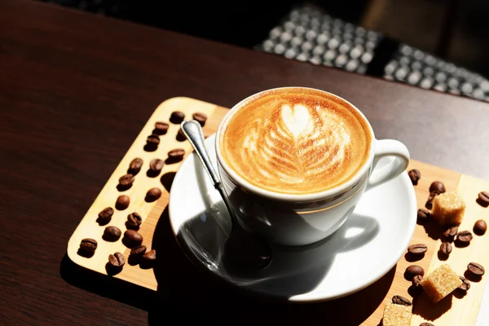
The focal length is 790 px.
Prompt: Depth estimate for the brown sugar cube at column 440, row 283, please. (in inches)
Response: 18.8 in

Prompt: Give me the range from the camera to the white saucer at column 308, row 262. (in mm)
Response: 486 mm

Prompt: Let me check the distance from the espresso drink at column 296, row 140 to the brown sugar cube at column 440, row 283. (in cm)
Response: 12.2 cm

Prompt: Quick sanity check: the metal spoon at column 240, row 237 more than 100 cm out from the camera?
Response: nope

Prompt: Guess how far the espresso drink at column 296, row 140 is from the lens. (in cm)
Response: 48.9 cm

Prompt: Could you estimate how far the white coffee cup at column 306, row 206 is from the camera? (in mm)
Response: 456 mm

